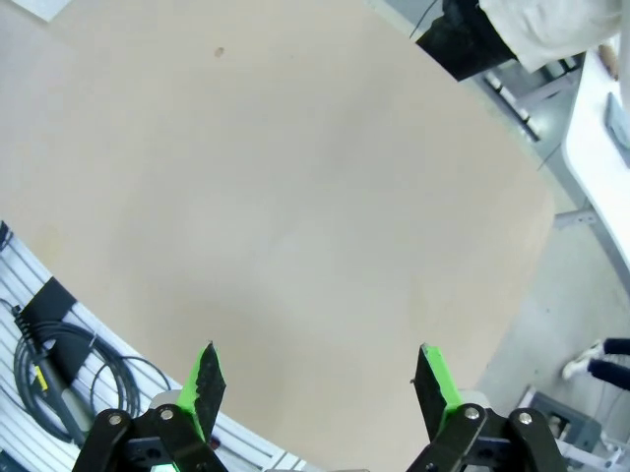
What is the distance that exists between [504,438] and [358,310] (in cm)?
36.3

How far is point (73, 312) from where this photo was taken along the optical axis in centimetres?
46.8

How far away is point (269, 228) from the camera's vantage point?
0.421m

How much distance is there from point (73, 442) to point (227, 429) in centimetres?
28.8

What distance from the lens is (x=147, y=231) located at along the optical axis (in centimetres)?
38.2

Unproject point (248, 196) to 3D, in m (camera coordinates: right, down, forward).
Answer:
(-0.082, -0.064, 0.416)

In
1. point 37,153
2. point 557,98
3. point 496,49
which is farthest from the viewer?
point 557,98

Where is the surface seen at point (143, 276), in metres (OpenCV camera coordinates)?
(-0.201, 0.031, 0.378)

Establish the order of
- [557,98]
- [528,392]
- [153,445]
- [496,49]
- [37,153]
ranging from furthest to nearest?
1. [557,98]
2. [528,392]
3. [496,49]
4. [37,153]
5. [153,445]

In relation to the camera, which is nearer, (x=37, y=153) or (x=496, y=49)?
(x=37, y=153)

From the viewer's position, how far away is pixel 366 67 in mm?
468

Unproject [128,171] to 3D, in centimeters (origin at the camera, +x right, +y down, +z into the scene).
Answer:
(-22.6, -9.4, 37.9)

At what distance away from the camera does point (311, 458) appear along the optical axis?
419 millimetres

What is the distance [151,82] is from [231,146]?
0.471ft

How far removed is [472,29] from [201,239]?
768 mm

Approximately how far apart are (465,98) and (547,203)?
0.800ft

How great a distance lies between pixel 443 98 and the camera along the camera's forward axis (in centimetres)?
50.0

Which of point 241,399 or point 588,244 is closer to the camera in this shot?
point 241,399

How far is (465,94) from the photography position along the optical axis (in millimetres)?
512

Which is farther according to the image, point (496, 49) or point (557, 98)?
point (557, 98)

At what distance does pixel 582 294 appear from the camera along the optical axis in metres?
1.744

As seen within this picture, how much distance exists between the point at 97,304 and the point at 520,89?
2.227 meters

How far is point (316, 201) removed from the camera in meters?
0.437
